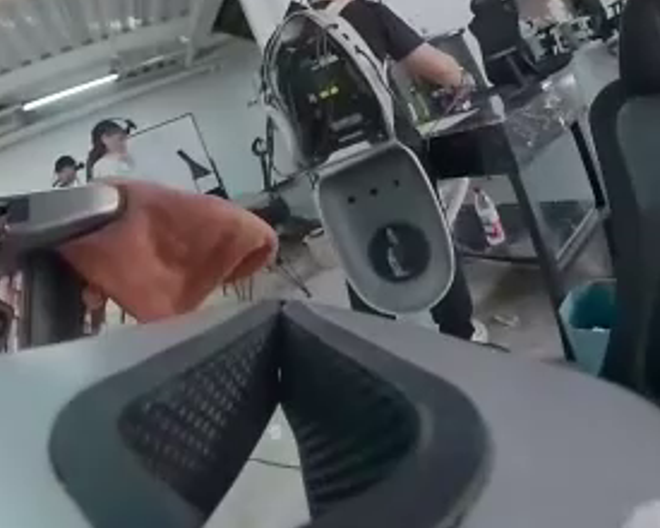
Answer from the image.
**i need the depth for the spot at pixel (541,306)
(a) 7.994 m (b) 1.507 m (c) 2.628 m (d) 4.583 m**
b

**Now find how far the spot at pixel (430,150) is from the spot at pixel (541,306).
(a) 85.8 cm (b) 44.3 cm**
a

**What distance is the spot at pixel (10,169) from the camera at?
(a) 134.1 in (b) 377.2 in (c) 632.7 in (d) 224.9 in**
a

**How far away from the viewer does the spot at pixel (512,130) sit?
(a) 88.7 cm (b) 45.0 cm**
a

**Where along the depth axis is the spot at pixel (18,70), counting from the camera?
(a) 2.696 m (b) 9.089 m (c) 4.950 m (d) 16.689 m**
a

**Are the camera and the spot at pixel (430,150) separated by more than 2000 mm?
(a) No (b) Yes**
a

